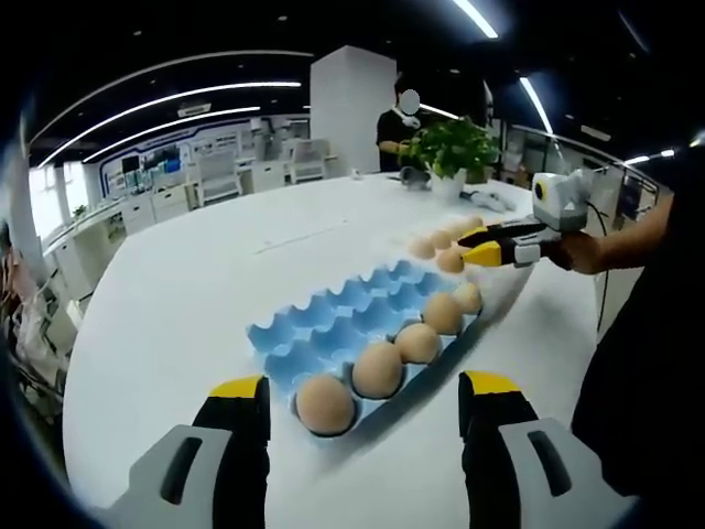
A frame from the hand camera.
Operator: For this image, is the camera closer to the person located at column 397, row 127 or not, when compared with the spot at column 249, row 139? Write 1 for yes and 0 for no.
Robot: 1
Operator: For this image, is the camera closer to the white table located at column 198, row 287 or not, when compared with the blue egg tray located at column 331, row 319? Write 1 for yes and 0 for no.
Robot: 0
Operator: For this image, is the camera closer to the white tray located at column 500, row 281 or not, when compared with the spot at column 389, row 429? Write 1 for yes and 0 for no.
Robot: 0
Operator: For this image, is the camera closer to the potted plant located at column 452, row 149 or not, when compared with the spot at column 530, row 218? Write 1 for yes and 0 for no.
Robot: 0
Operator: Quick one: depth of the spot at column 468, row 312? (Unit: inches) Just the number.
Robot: 9.2
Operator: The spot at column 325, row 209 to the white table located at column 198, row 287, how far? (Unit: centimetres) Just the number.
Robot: 43.5
